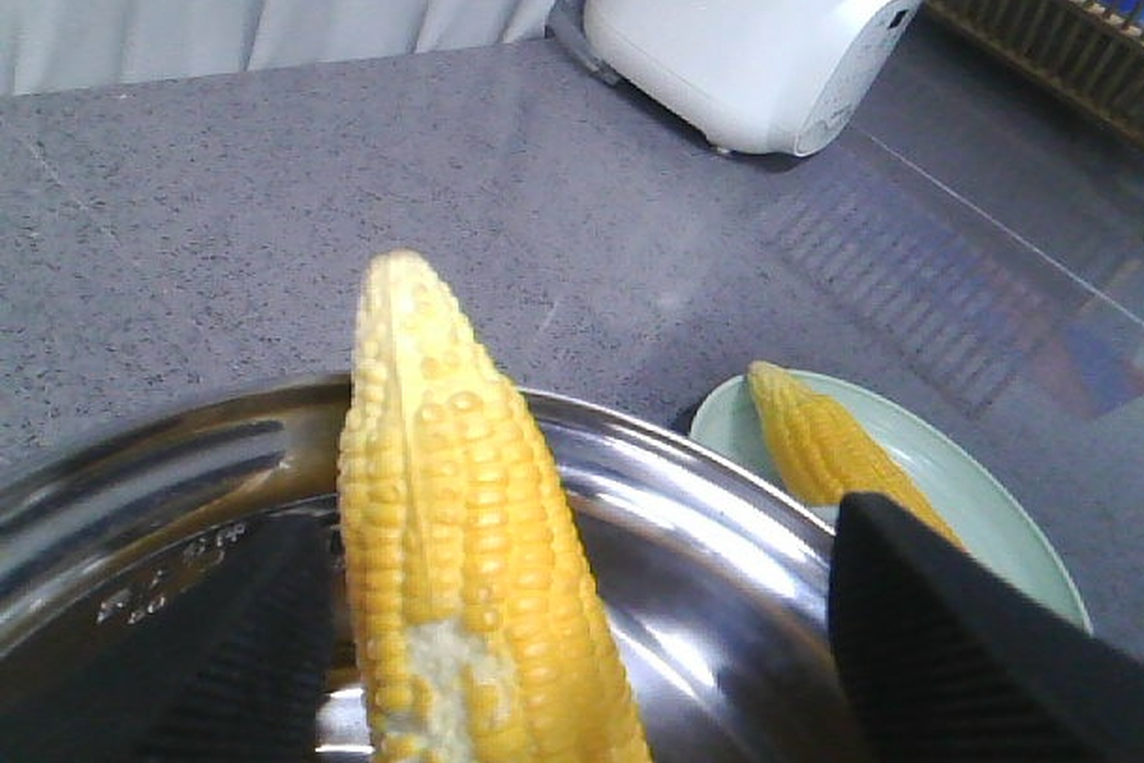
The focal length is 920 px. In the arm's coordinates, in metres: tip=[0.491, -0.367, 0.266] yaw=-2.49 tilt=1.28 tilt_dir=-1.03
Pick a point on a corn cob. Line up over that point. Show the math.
Corn cob: pixel (502, 715)
Going straight down, the gripper lands at: (450, 755)
Offset right in the picture ≈ 0.005 m
Offset up in the picture ≈ 0.001 m
Picture right, in the arm's axes = (cos(yaw), sin(yaw)) = (cos(-2.49), sin(-2.49)) = (-0.795, -0.606)
Picture up, in the arm's axes = (-sin(yaw), cos(yaw)) = (0.606, -0.795)
Move = offset right · picture right + offset up · picture up = 0.005 · (-0.795, -0.606) + 0.001 · (0.606, -0.795) = (-0.003, -0.004) m
New position = tip + move = (0.491, -0.367) + (-0.003, -0.004) = (0.488, -0.371) m
Distance to move = √((-0.003)² + (-0.004)²) = 0.005 m
Lined up to begin with (within 0.02 m)? 0.005 < 0.02, so yes
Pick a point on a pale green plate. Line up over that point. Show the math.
Pale green plate: pixel (996, 530)
Going straight down, the gripper lands at: (450, 755)
Offset right in the picture ≈ 0.293 m
Offset up in the picture ≈ 0.216 m
Picture right, in the arm's axes = (cos(yaw), sin(yaw)) = (cos(-2.49), sin(-2.49)) = (-0.795, -0.606)
Picture up, in the arm's axes = (-sin(yaw), cos(yaw)) = (0.606, -0.795)
Move = offset right · picture right + offset up · picture up = 0.293 · (-0.795, -0.606) + 0.216 · (0.606, -0.795) = (-0.102, -0.349) m
New position = tip + move = (0.491, -0.367) + (-0.102, -0.349) = (0.389, -0.716) m
Distance to move = √((-0.102)² + (-0.349)²) = 0.364 m
Lined up to begin with (within 0.02 m)? 0.364 ≥ 0.02, so no
